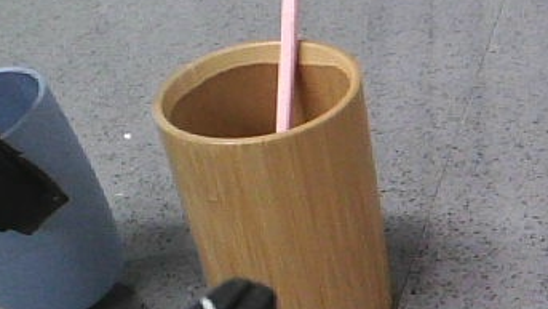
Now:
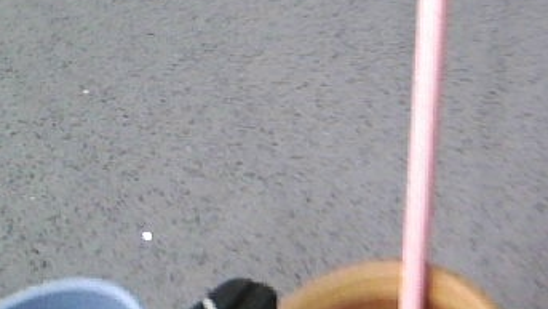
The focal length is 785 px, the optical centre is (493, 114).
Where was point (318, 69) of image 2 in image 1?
[211, 32]
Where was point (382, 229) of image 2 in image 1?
hidden
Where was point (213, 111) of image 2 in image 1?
[116, 62]
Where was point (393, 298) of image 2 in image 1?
[273, 62]
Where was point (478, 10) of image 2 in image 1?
out of view
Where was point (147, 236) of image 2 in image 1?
hidden
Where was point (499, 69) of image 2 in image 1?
[368, 26]
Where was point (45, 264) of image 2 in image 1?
out of view
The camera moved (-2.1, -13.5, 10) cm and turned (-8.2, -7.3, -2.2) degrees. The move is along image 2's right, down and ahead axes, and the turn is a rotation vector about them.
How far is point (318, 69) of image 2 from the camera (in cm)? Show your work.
In image 1: (211, 32)
Lens distortion: small
Without the rotation = (211, 32) rotated by (8.2, 7.3, 2.2) degrees = (319, -88)
Parallax in y = -88 - 69 = -157 px
Pixels from centre = -88 - 114 = -202 px
Depth = (focal length * move down - pixels from centre * move ahead) / parallax = (785 * (-13.5) - (-202) * 10) / (-157) = (-10597.5 - (-2020)) / (-157) = -8577.5 / (-157) = 54.6 cm
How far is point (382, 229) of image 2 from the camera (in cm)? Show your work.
In image 1: hidden, so can't triangulate
Estimated depth ≈ 43.2 cm
